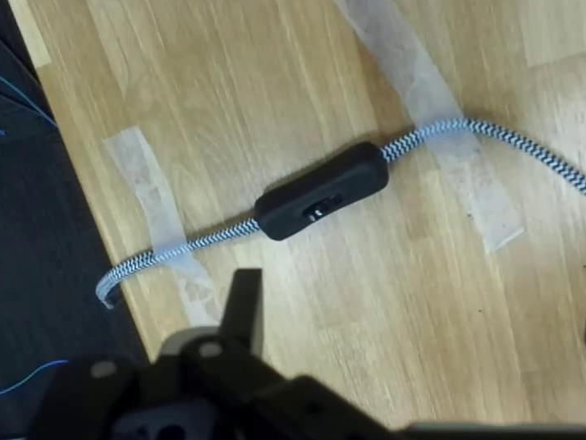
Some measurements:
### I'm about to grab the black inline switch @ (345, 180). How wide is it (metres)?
I'd put it at 0.019 m.

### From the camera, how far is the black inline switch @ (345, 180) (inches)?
About 9.3 in.

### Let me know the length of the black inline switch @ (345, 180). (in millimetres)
Around 57 mm, longest side.

